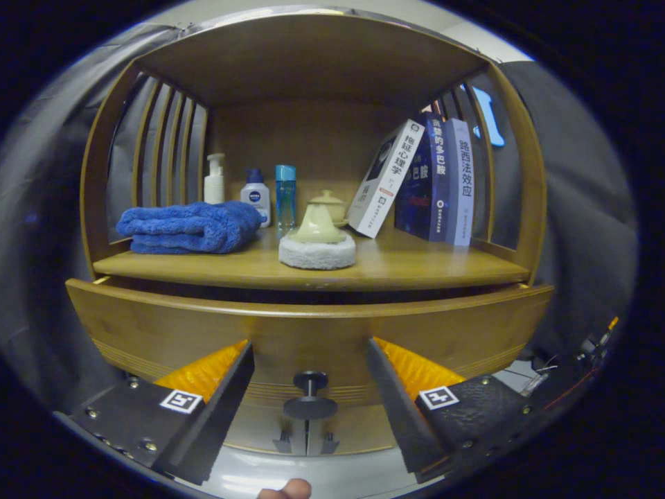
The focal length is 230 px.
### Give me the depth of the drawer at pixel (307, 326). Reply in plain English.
It's about 0.137 meters away.

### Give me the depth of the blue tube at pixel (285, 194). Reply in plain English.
It's about 0.412 meters away.

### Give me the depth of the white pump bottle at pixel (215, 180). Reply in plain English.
It's about 0.405 meters away.

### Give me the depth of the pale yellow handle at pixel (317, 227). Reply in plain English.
It's about 0.209 meters away.

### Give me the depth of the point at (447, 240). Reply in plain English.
It's about 0.356 meters away.

